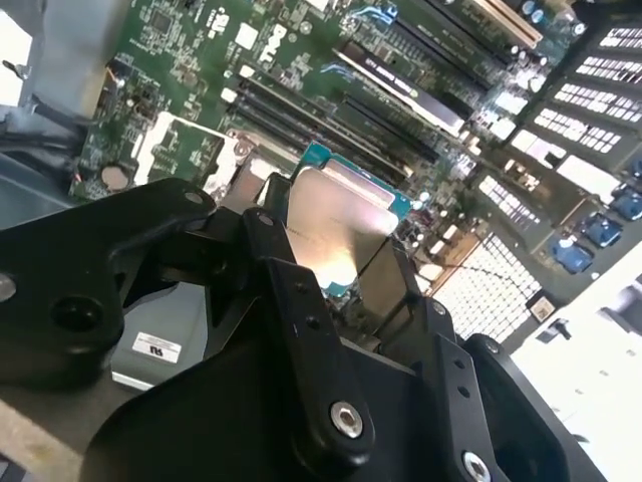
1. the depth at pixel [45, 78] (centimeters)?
About 29.9 centimeters from the camera.
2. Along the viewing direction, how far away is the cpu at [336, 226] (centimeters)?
I'd say 14.5 centimeters.
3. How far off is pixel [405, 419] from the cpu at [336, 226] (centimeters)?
My estimate is 8.0 centimeters.
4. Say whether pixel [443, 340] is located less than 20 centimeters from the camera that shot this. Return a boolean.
True
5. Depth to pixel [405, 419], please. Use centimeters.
Its depth is about 7.6 centimeters.
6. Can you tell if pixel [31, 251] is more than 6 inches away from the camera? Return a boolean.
False
